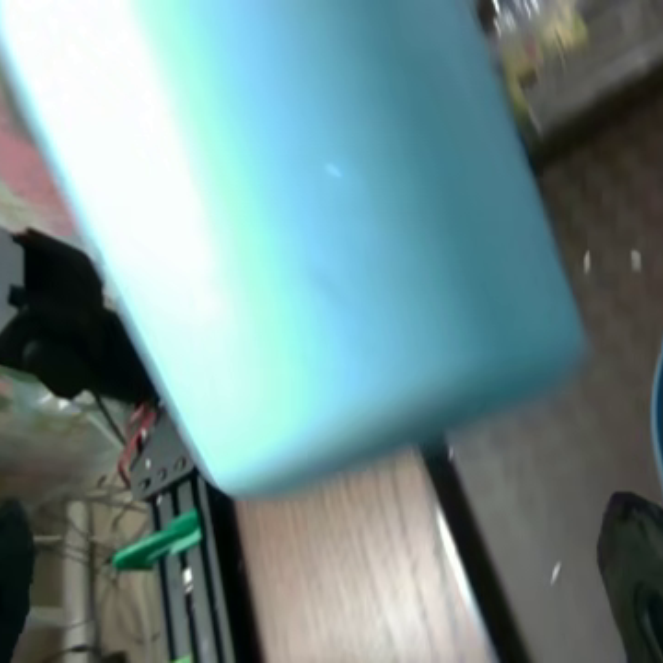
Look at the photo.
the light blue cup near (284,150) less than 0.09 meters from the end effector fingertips yep
